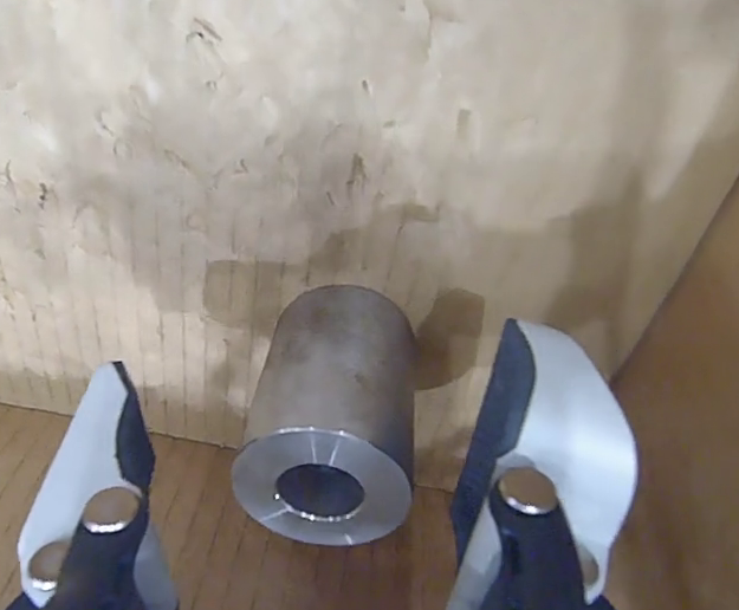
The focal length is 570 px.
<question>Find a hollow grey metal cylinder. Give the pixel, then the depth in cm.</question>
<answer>(331, 420), 11.6cm</answer>
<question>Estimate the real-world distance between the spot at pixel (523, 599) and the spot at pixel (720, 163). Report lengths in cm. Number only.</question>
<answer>10.5</answer>
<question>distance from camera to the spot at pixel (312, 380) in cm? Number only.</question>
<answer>12.5</answer>
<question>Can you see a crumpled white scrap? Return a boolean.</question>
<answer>False</answer>
